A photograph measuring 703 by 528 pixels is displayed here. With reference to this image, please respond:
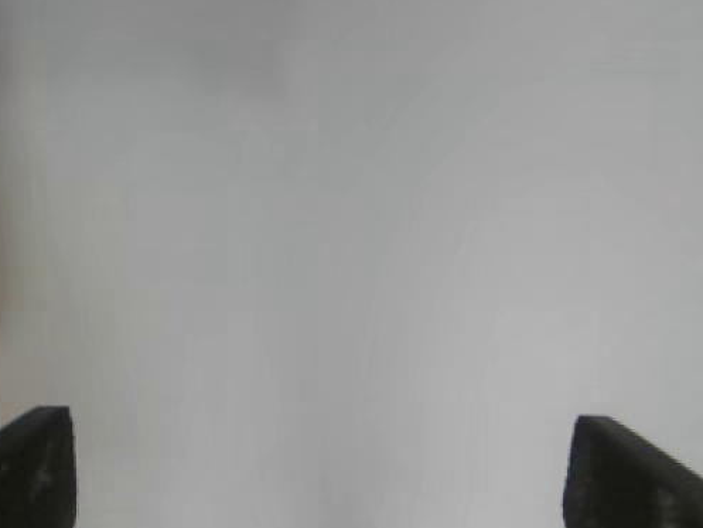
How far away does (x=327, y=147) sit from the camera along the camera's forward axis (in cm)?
27.6

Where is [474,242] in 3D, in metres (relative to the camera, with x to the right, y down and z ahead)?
(0.048, -0.008, 0.284)

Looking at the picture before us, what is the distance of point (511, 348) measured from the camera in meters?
0.29

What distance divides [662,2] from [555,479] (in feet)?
0.62

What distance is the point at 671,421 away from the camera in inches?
11.73

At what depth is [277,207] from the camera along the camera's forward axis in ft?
0.92

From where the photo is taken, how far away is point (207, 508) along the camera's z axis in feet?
0.99

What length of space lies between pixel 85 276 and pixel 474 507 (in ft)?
0.60

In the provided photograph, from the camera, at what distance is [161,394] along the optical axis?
29.1 centimetres

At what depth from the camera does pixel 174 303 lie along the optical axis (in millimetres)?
284

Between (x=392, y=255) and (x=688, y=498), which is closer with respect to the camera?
(x=688, y=498)

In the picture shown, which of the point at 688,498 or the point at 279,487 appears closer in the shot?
the point at 688,498

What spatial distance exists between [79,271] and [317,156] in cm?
10.3

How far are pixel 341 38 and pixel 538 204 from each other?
0.10 m

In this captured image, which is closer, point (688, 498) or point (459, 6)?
point (688, 498)

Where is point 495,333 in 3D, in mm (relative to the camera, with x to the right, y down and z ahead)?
(57, 28, 290)

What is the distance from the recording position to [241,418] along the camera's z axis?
0.964 ft

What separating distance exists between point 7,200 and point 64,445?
0.19 metres

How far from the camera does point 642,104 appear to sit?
276 millimetres

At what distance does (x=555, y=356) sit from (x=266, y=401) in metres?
0.12

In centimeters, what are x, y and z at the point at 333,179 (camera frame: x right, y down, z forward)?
(-0.7, -3.3, 27.8)
